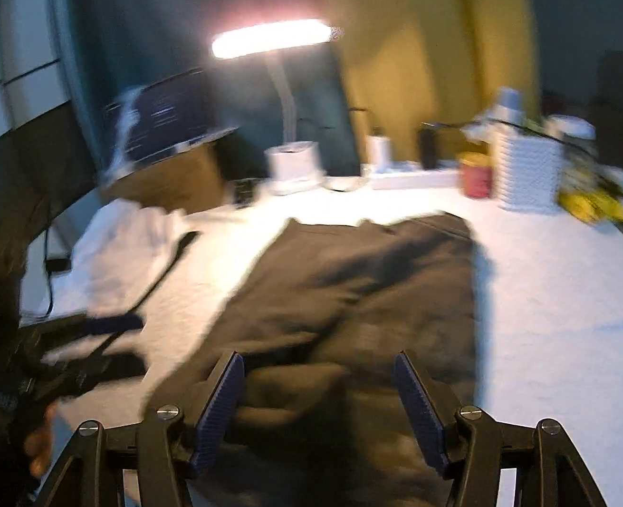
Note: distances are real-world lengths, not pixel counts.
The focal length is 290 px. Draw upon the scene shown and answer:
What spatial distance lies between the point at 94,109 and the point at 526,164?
0.84 m

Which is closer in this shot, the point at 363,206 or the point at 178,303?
the point at 178,303

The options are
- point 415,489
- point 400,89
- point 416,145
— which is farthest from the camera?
point 416,145

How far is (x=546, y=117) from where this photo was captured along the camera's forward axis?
1.006 feet

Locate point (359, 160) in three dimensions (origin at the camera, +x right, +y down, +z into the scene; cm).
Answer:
(9.4, -18.4, 55.4)

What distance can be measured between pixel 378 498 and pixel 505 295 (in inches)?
8.69

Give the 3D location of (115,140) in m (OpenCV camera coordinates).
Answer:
(-0.397, -0.238, 0.472)

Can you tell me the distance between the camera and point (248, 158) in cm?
61.5

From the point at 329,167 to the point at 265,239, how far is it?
9.71 inches

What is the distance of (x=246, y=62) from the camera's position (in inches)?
18.20

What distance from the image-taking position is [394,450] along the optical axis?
0.15m

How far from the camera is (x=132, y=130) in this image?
0.48 meters

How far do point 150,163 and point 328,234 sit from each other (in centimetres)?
37.2

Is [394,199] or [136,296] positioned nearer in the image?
[136,296]

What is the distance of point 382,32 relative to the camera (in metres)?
0.36

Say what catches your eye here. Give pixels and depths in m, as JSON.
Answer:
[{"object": "red can", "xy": [477, 176], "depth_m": 0.392}, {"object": "lit desk lamp", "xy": [275, 38], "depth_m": 0.337}, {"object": "cardboard box", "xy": [173, 182], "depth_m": 0.516}, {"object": "black strap", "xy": [186, 242], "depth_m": 0.469}, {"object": "white garment", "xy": [132, 247], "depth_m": 0.441}, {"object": "white ribbed container", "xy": [531, 171], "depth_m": 0.320}]

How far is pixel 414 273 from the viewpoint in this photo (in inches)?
10.75

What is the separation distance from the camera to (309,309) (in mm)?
251
